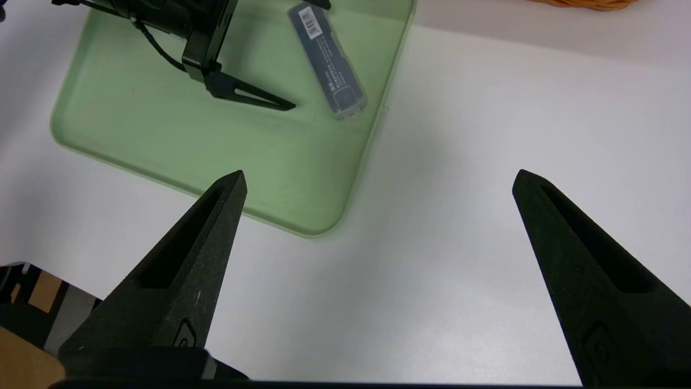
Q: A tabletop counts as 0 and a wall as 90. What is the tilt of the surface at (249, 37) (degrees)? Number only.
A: 0
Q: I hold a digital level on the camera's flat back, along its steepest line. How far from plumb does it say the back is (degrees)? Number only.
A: 74
